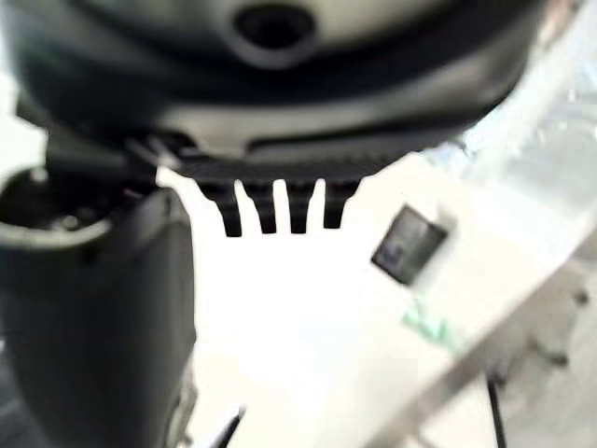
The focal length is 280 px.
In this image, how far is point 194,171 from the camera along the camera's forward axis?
0.219ft

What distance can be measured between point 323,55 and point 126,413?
91mm

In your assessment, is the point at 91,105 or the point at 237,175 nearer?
the point at 91,105

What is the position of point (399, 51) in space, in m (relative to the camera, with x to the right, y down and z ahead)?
(0.016, -0.028, 0.044)

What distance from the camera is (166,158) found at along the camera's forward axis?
61mm

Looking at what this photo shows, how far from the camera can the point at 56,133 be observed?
5.6 cm

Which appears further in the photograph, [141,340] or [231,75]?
[141,340]

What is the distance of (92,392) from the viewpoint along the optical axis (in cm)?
6.4

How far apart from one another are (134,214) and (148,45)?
3.4cm

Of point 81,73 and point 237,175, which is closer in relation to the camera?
point 81,73

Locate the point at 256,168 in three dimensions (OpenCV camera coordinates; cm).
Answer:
(-1.0, -1.5, 6.7)

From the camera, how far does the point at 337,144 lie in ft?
0.183

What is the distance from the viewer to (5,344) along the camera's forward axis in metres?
0.057

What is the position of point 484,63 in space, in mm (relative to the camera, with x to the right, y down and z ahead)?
(30, -27, 45)

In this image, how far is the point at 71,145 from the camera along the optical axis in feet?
0.184

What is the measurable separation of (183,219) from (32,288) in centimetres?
3.5

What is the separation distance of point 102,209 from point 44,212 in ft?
0.034

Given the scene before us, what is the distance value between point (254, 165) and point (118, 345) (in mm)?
51

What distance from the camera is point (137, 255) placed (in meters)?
0.062

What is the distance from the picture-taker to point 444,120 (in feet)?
0.173

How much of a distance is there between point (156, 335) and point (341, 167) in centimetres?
6.3
